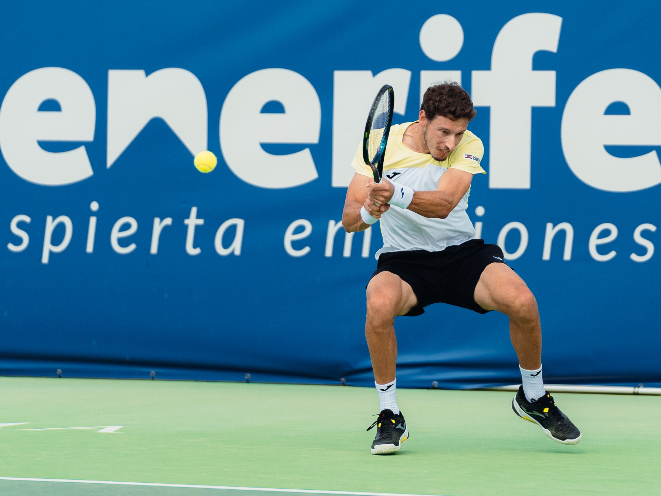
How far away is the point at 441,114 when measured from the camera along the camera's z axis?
8.99 metres

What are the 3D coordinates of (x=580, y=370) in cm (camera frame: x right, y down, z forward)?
(124, 61, 1350)

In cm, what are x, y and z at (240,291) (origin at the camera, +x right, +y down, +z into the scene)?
(-47, 23, 1423)

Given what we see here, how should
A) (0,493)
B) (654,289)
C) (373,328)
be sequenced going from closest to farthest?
(0,493) → (373,328) → (654,289)

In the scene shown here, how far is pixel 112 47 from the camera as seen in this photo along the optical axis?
14549mm

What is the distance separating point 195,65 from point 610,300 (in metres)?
2.58

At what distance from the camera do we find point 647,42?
530 inches

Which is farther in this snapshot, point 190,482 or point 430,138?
point 430,138

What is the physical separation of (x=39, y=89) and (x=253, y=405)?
311cm

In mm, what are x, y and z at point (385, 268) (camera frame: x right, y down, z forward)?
(191, 71, 9389)

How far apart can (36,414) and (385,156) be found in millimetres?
2691

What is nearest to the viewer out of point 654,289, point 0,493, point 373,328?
point 0,493

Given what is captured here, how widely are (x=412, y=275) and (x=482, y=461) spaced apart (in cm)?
96

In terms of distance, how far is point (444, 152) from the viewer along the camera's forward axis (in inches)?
358

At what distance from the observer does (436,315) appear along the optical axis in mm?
13840

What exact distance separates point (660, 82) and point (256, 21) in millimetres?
2233

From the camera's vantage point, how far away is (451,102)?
29.4ft

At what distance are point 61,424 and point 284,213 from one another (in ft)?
12.0

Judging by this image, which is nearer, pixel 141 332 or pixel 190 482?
pixel 190 482

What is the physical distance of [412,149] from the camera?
941 centimetres

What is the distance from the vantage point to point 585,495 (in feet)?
23.2

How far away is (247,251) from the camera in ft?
46.6

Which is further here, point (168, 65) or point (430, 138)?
point (168, 65)
